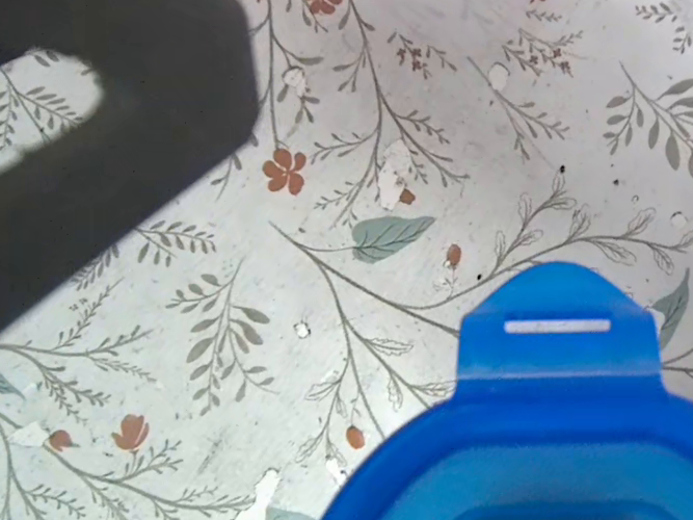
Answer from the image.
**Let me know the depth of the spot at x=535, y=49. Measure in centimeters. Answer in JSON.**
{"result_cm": 28.8}

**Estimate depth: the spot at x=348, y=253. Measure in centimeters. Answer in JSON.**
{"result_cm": 28.6}

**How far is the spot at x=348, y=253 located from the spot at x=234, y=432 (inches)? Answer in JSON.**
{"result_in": 2.9}

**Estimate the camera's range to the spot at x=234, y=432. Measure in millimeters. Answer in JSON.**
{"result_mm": 278}

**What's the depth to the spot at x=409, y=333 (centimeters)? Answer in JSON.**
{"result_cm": 26.9}

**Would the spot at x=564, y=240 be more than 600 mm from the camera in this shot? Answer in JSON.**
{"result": false}

